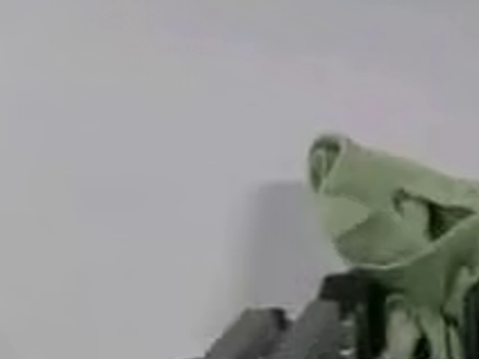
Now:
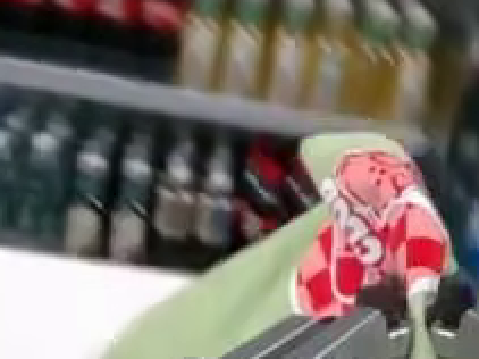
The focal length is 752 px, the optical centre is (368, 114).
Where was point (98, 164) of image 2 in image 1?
out of view
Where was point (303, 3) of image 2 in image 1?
out of view
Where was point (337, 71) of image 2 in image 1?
out of view
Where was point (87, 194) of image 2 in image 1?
out of view
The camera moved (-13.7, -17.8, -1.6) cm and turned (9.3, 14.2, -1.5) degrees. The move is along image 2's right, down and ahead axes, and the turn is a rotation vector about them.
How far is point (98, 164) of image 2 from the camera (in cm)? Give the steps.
Match in image 1: out of view, so can't triangulate
Estimated depth ≈ 127.3 cm
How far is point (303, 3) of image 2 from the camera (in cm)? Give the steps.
Match in image 1: out of view, so can't triangulate
Estimated depth ≈ 126.7 cm
